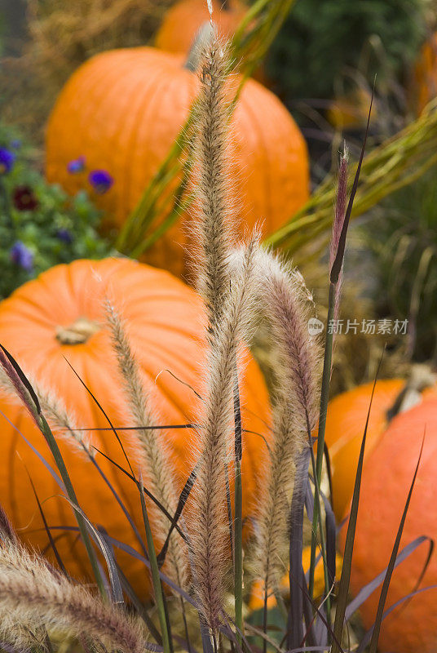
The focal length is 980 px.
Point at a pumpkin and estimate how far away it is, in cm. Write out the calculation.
Position in the image: (147, 128)
Edge pixels: (54, 108), (308, 182)
Span in pixels = √((308 - 54)² + (182 - 108)²) = 265 px
Physical span ≈ 36.4 cm
Depth = focal length · physical span / span in pixels = 980 · 36.4 / 265 = 134.6 cm
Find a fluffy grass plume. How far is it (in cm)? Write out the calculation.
Position in the image: (219, 440)
Edge pixels: (209, 626), (252, 241)
Span in pixels = √((252 - 209)² + (626 - 241)²) = 387 px
Physical span ≈ 23.4 cm
Depth = focal length · physical span / span in pixels = 980 · 23.4 / 387 = 59.3 cm
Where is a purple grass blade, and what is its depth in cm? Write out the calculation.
Position in the image: (348, 211)
Edge pixels: (333, 282), (374, 89)
Span in pixels = √((374 - 333)² + (282 - 89)²) = 197 px
Physical span ≈ 12.2 cm
Depth = focal length · physical span / span in pixels = 980 · 12.2 / 197 = 60.7 cm
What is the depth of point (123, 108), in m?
1.319
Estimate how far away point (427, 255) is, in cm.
141.5
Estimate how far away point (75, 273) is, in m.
1.026
